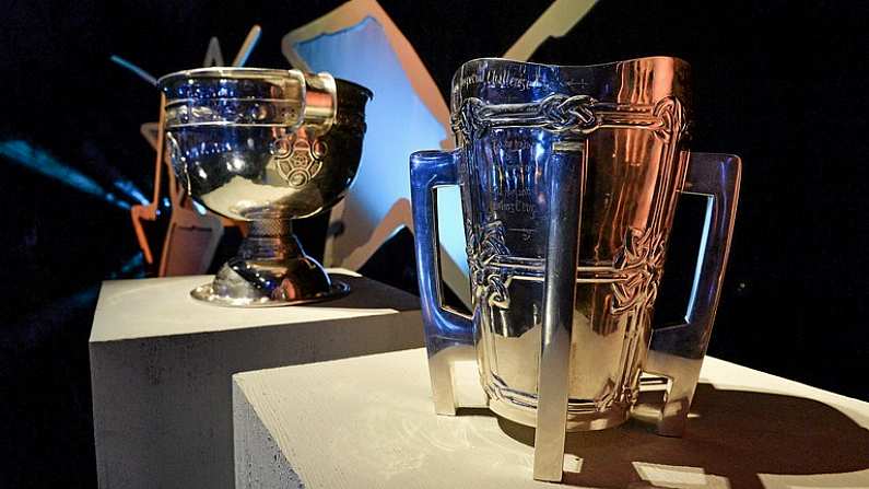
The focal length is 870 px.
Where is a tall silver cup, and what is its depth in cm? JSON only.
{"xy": [572, 241], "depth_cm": 73.8}
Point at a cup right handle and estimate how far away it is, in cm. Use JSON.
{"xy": [705, 289], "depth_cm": 80.5}
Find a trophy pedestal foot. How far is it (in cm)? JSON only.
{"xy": [270, 272], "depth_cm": 144.1}
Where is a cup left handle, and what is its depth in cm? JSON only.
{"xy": [427, 270], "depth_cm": 88.3}
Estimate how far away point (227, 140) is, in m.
1.308
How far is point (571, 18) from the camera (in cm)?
118.4
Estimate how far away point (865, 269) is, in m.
0.891
